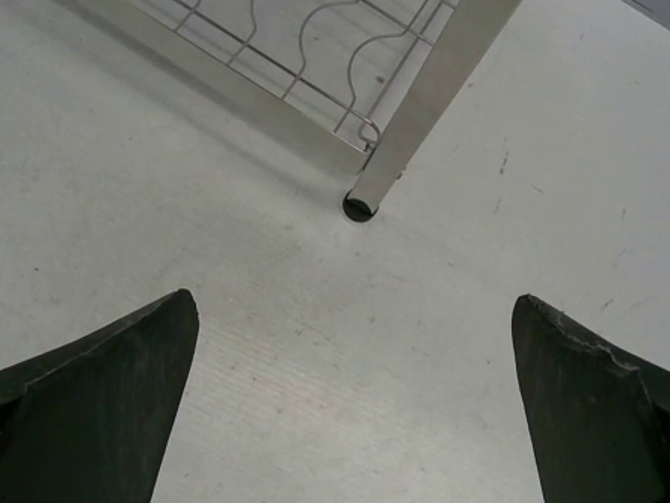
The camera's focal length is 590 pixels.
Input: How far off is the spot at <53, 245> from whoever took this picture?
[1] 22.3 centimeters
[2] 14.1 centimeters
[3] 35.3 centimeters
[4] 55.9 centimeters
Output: [3]
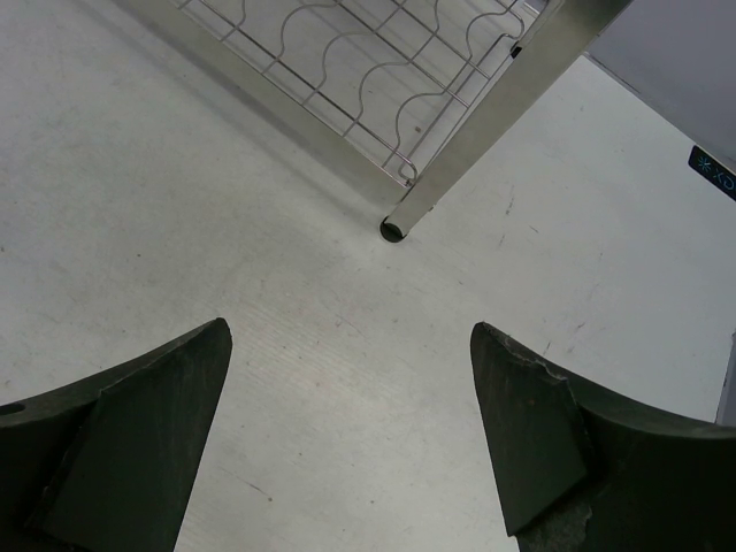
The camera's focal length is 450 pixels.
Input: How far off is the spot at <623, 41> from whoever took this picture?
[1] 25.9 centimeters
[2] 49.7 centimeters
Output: [2]
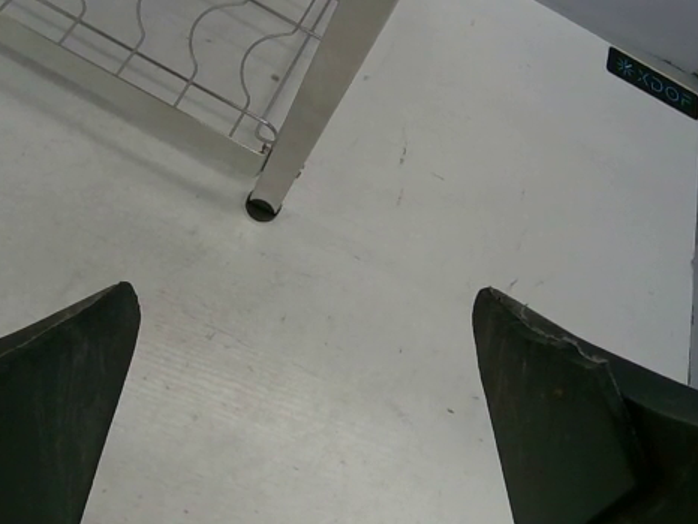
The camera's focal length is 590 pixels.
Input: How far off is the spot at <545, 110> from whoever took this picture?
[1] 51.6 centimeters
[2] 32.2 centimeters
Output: [1]
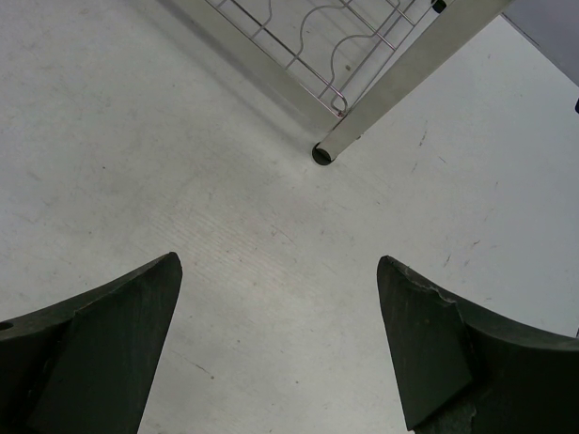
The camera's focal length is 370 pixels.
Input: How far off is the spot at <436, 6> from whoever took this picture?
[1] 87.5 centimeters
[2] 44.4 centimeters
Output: [2]
